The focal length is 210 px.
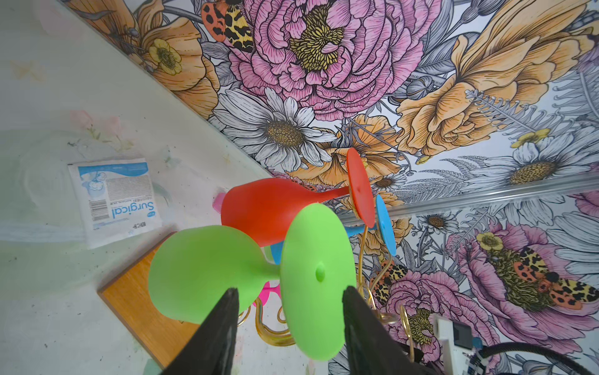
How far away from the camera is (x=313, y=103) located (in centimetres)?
47.2

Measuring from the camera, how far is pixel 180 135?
17.14 inches

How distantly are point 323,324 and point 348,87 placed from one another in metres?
0.424

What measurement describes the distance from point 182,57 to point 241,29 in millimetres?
130

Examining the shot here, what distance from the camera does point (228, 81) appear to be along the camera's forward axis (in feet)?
1.430

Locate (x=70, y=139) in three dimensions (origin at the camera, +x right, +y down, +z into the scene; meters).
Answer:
(-0.308, -0.055, 0.291)

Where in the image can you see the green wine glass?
(207,269)

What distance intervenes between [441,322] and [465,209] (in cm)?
58.5

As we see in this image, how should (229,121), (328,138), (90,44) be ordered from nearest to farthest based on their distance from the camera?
1. (90,44)
2. (229,121)
3. (328,138)

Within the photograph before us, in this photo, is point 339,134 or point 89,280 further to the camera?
point 339,134

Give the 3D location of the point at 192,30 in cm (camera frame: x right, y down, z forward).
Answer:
(-17.2, -24.2, 36.1)

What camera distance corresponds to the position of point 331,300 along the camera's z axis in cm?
12.5

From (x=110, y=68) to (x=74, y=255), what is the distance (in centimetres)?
28.0

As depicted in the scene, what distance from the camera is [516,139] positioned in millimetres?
533

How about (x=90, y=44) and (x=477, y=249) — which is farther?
(x=477, y=249)

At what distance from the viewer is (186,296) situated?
15.6 cm

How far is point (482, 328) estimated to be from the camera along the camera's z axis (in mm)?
623

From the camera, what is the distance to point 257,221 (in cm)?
24.2
